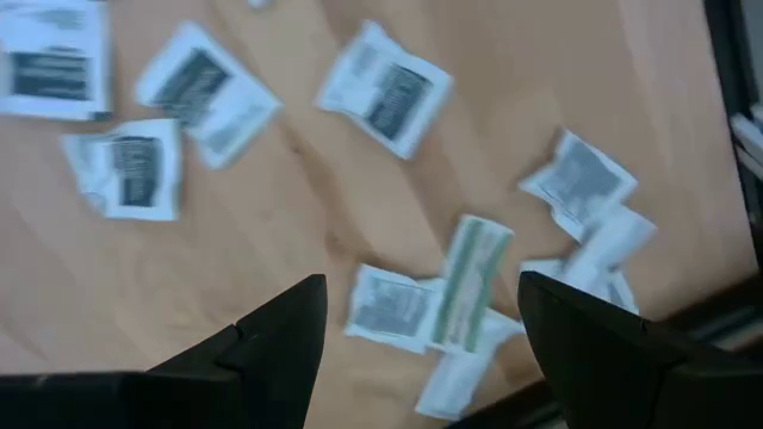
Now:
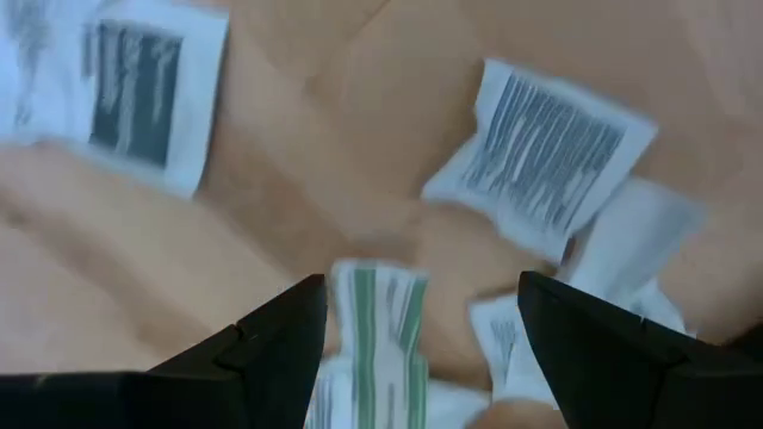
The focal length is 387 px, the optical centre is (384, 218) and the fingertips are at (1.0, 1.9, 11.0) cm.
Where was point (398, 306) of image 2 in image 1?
[490, 249]
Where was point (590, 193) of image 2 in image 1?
[600, 207]
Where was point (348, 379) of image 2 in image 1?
[440, 295]
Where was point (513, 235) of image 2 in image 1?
[559, 220]
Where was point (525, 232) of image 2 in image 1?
[565, 220]
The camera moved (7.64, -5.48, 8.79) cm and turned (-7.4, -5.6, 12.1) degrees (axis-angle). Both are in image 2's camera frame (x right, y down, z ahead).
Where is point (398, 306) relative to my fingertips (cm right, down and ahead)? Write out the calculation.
In image 1: (490, 249)
Lens distortion: small
Without the rotation = (490, 249) rotated by (7.4, 5.6, -12.1) degrees = (531, 172)
Parallax in y = 172 - 306 = -134 px
Pixels from centre = 172 - 218 = -46 px
Depth = (focal length * move down - pixels from centre * move ahead) / parallax = (387 * (-5.48) - (-46) * 8.79) / (-134) = (-2120.76 - (-404.34)) / (-134) = -1716.42 / (-134) = 12.8 cm
Right of the camera = (x - centre x) * depth / focal length = (398 - 384) * 12.8 / 387 = 0.5 cm
Down from the camera = (y - centre y) * depth / focal length = (306 - 218) * 12.8 / 387 = 2.9 cm
From the fingertips = (right, down, depth) - fingertips = (0.5, 2.9, 12.8) - (1.0, 1.9, 11.0) = (-0.5, 1.0, 1.8) cm
Between the fingers? maybe
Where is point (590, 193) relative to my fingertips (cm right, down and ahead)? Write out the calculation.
In image 1: (600, 207)
Lens distortion: small
Without the rotation = (600, 207) rotated by (7.4, 5.6, -12.1) degrees = (644, 101)
Parallax in y = 101 - 193 = -92 px
Pixels from centre = 101 - 218 = -117 px
Depth = (focal length * move down - pixels from centre * move ahead) / parallax = (387 * (-5.48) - (-117) * 8.79) / (-92) = (-2120.76 - (-1028.43)) / (-92) = -1092.33 / (-92) = 11.9 cm
Right of the camera = (x - centre x) * depth / focal length = (590 - 384) * 11.9 / 387 = 6.3 cm
Down from the camera = (y - centre y) * depth / focal length = (193 - 218) * 11.9 / 387 = -0.8 cm
From the fingertips = (right, down, depth) - fingertips = (6.3, -0.8, 11.9) - (1.0, 1.9, 11.0) = (5.3, -2.7, 0.9) cm
Between the fingers? no
